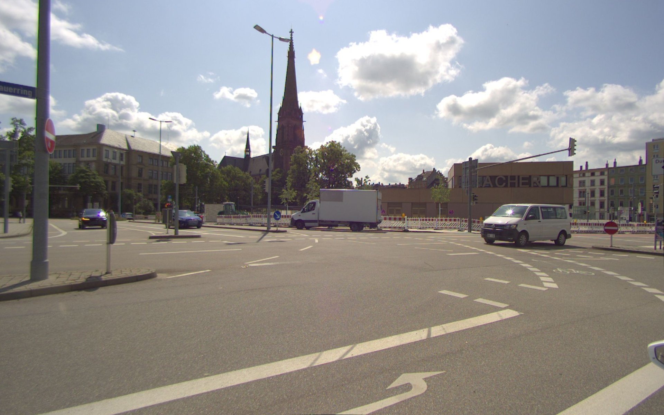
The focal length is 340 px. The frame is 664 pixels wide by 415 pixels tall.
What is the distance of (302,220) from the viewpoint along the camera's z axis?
2612cm

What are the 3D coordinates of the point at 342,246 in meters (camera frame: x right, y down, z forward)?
(0.30, 1.28, 12.54)

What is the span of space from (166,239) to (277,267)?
7399 mm

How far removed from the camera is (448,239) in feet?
54.1

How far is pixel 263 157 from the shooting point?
868 inches

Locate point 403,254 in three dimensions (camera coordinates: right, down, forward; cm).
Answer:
(223, 136, 1095)

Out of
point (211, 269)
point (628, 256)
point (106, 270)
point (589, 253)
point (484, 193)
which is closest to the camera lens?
point (106, 270)

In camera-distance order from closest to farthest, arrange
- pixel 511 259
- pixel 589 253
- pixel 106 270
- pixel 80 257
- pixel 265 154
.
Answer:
1. pixel 106 270
2. pixel 80 257
3. pixel 511 259
4. pixel 589 253
5. pixel 265 154

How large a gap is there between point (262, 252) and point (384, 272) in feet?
13.5

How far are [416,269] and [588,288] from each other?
3.38m

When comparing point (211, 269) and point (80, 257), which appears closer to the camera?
point (211, 269)

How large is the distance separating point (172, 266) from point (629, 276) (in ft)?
35.2

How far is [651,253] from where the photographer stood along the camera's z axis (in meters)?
12.9

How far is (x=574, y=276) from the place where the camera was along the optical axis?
7.89 m

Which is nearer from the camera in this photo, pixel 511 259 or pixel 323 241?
pixel 511 259

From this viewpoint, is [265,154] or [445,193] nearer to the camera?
[265,154]

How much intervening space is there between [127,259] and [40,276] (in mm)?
2758

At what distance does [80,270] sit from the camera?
6498 millimetres

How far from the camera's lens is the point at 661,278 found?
781cm

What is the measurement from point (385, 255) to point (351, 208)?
579 inches

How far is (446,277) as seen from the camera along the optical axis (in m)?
7.38

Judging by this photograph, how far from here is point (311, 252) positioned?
1057cm

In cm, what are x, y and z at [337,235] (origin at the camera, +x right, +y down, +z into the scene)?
(16, 123, 1705)
